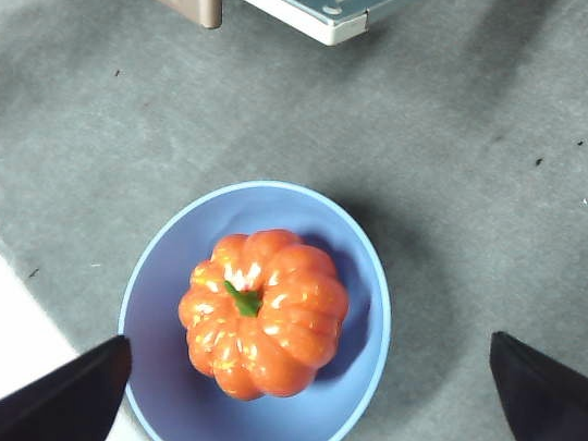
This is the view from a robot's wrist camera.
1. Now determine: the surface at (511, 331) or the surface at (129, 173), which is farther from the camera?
The surface at (129, 173)
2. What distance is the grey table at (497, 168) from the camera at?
26.0cm
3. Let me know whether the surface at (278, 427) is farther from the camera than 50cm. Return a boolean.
False
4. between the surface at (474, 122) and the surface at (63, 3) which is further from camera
The surface at (63, 3)
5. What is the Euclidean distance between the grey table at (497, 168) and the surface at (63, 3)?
37.6cm
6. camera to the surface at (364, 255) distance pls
23.0cm
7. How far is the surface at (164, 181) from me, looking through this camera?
33.5cm
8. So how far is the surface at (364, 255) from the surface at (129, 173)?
19.4cm
